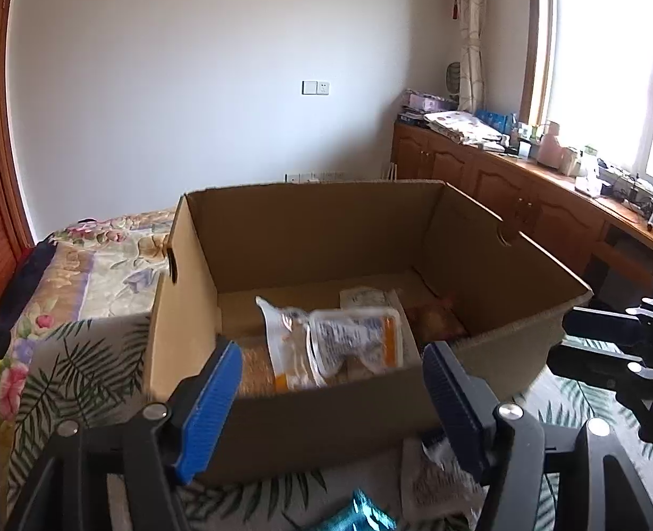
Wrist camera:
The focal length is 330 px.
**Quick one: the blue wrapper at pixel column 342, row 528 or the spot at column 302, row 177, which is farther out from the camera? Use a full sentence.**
Out of the spot at column 302, row 177 and the blue wrapper at pixel column 342, row 528, the one further from the camera is the spot at column 302, row 177.

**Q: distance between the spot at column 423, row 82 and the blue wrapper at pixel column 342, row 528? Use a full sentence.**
The direct distance between the spot at column 423, row 82 and the blue wrapper at pixel column 342, row 528 works out to 238 centimetres.

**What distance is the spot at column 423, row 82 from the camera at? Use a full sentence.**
From the lens, the spot at column 423, row 82 is about 194 centimetres away.

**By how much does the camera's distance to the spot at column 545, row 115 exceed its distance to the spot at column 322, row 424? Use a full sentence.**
In this image, the spot at column 545, row 115 is behind the spot at column 322, row 424 by roughly 129 centimetres.

